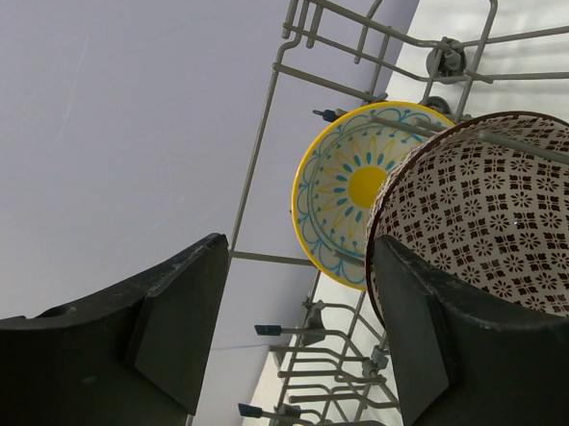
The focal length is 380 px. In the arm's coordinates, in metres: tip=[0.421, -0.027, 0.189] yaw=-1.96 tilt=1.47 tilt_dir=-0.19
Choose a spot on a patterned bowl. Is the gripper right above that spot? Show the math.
Patterned bowl: pixel (348, 162)
Going straight down, the gripper lands at: (500, 274)
Gap right in the picture ≈ -0.064 m
Gap up in the picture ≈ 0.092 m
Picture right, in the arm's axes = (cos(yaw), sin(yaw)) = (cos(-1.96), sin(-1.96)) = (-0.379, -0.925)
Picture up, in the arm's axes = (-sin(yaw), cos(yaw)) = (0.925, -0.379)
Move = gap right × picture right + gap up × picture up = -0.064 × (-0.379, -0.925) + 0.092 × (0.925, -0.379) = (0.109, 0.024) m
Target = tip + move = (0.421, -0.027) + (0.109, 0.024) = (0.530, -0.003) m
Distance to move = √(0.109² + 0.024²) = 0.112 m
Lined up (within 0.02 m)? 0.112 ≥ 0.02, so no
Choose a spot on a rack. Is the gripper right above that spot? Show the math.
Rack: pixel (450, 64)
Going straight down, the gripper lands at: (500, 274)
Gap right in the picture ≈ -0.019 m
Gap up in the picture ≈ 0.178 m
Picture right, in the arm's axes = (cos(yaw), sin(yaw)) = (cos(-1.96), sin(-1.96)) = (-0.379, -0.925)
Picture up, in the arm's axes = (-sin(yaw), cos(yaw)) = (0.925, -0.379)
Move = gap right × picture right + gap up × picture up = -0.019 × (-0.379, -0.925) + 0.178 × (0.925, -0.379) = (0.172, -0.050) m
Target = tip + move = (0.421, -0.027) + (0.172, -0.050) = (0.593, -0.077) m
Distance to move = √(0.172² + (-0.050)²) = 0.179 m
Lined up (within 0.02 m)? 0.179 ≥ 0.02, so no
